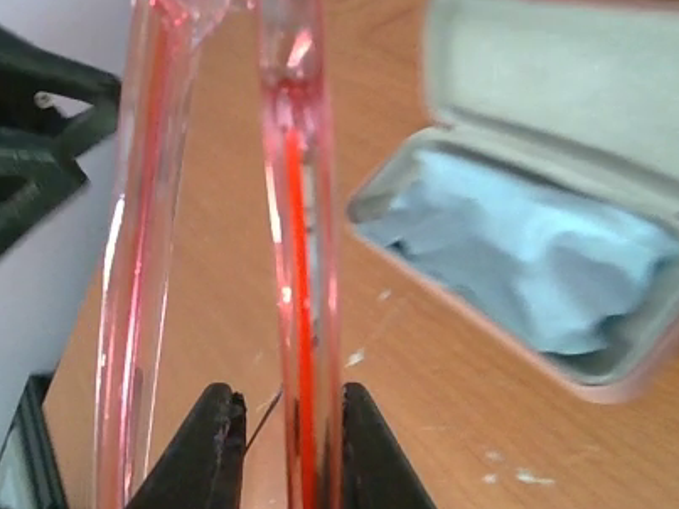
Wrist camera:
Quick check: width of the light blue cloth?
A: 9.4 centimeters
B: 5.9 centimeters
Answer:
B: 5.9 centimeters
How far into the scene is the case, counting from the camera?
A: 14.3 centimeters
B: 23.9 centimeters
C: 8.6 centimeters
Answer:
B: 23.9 centimeters
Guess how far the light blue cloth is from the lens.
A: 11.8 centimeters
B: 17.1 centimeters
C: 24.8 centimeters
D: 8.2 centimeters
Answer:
C: 24.8 centimeters
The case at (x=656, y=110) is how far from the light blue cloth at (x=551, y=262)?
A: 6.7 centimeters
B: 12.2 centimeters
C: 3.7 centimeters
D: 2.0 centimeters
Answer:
A: 6.7 centimeters
